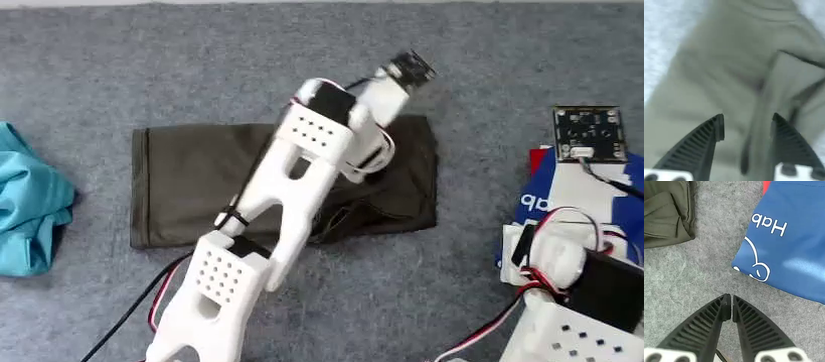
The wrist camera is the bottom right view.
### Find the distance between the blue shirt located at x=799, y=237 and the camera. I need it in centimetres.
22.7 centimetres

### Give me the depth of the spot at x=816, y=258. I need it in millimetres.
220 millimetres

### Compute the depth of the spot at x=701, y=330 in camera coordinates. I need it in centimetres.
9.4 centimetres

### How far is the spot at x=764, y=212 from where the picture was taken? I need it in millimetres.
239 millimetres

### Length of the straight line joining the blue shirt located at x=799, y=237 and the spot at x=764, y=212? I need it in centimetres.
6.0 centimetres

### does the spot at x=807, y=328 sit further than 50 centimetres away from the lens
No

